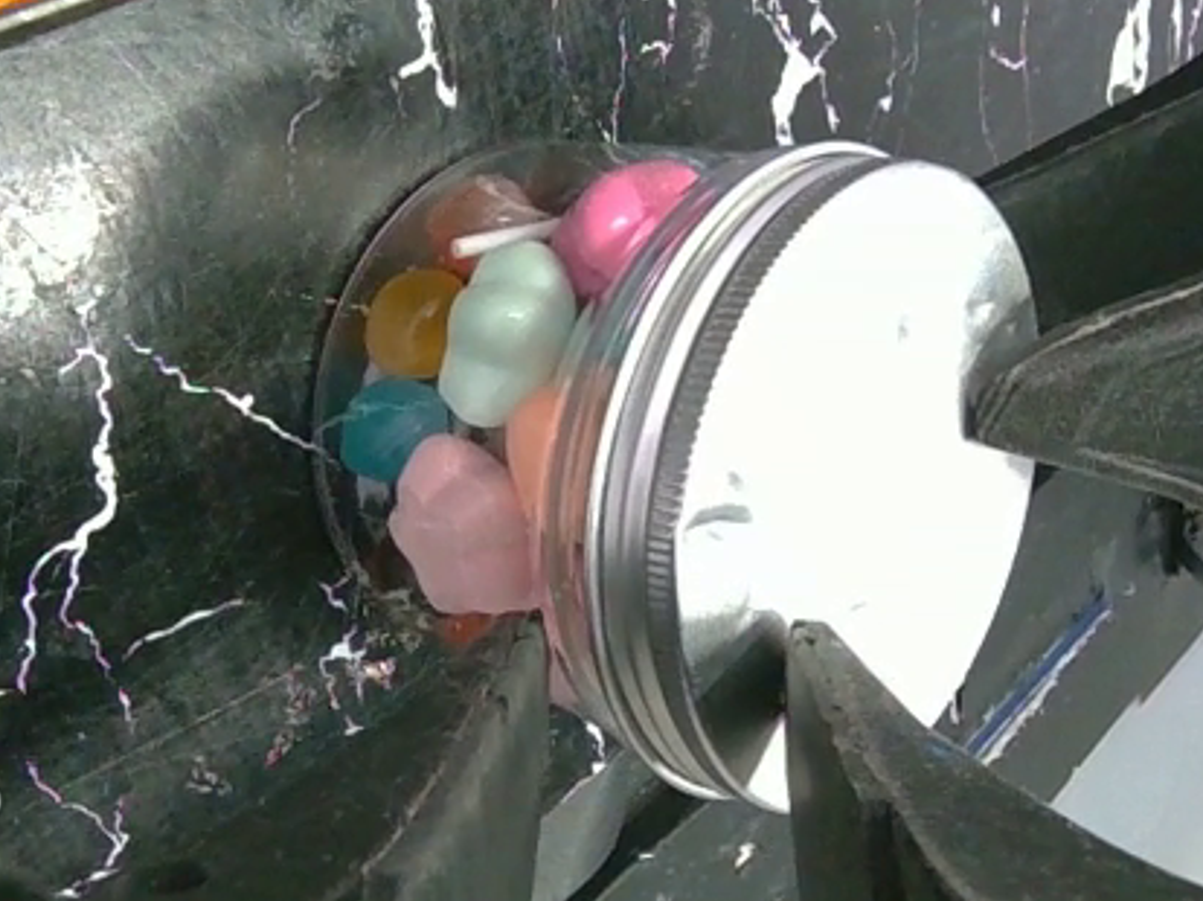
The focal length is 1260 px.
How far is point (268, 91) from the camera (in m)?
0.155
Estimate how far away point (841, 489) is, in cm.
15.0
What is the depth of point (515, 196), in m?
0.182
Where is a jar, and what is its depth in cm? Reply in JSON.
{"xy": [661, 341], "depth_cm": 13.4}
